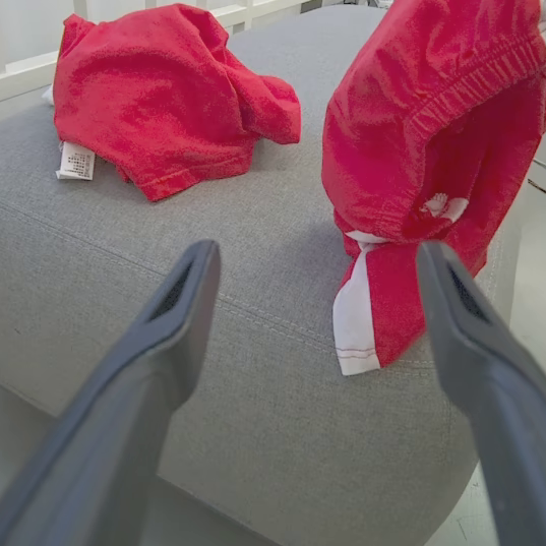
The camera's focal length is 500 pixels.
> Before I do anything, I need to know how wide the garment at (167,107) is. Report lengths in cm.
19.9 centimetres
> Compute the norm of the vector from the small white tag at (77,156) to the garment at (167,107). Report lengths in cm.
8.5 centimetres
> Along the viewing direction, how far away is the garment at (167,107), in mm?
401 millimetres
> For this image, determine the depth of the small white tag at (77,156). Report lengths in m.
0.405 metres
